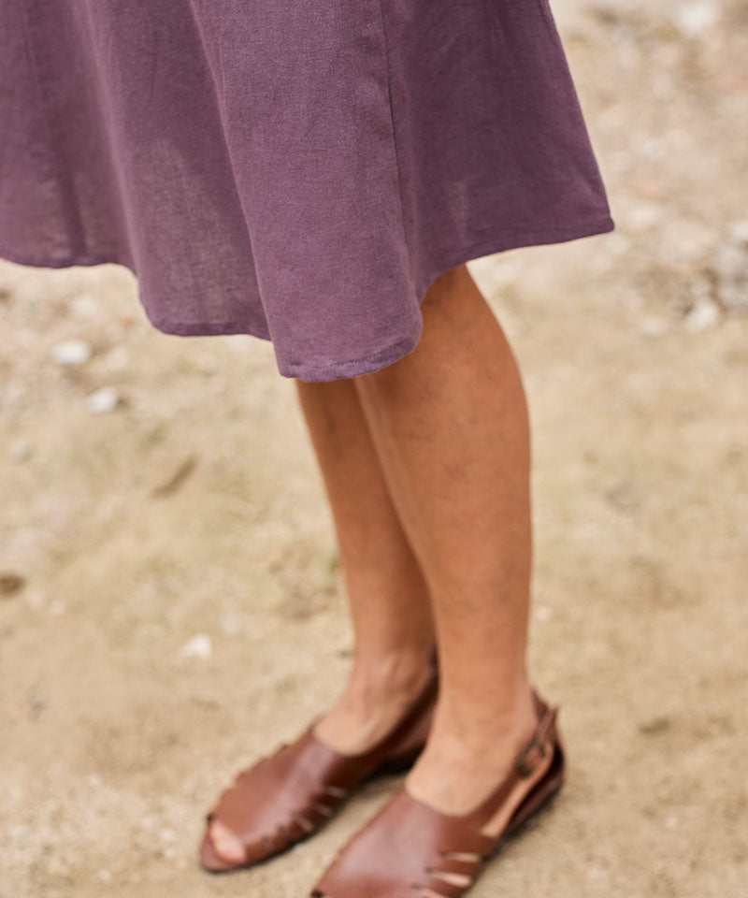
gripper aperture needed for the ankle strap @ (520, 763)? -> 1.4 cm
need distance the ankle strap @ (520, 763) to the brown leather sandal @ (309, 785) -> 14.8 cm
